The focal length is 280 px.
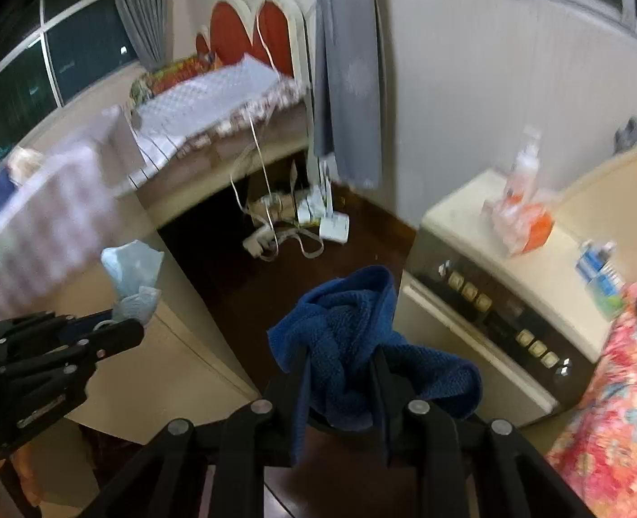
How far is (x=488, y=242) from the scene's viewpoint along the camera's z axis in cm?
41.5

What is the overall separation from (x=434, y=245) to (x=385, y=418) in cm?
45.8

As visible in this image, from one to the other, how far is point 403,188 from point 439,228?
1.655ft

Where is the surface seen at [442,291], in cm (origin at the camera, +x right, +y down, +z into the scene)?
(23.8, 6.0, 49.2)

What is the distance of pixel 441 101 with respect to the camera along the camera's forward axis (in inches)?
23.77

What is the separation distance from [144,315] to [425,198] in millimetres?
884

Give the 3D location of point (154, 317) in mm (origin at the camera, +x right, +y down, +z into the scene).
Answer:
(-221, 74, 316)

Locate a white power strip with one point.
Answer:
(335, 228)

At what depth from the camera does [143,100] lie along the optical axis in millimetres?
1204

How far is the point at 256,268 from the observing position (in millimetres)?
1040

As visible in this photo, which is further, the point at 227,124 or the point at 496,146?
the point at 227,124

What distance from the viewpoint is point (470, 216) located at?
464 millimetres

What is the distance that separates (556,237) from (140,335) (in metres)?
0.659

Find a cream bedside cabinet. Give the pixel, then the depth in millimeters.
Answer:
(478, 331), 443 millimeters

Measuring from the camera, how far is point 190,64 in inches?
47.74

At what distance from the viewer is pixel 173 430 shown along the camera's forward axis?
6.0 centimetres

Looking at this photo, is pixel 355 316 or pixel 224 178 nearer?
pixel 355 316

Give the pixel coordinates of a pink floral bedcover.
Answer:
[618, 404]

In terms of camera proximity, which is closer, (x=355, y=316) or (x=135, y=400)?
(x=355, y=316)

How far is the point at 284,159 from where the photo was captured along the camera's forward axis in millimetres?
1175

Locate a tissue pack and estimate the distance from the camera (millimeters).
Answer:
(523, 224), 349 millimeters

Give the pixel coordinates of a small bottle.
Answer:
(600, 273)
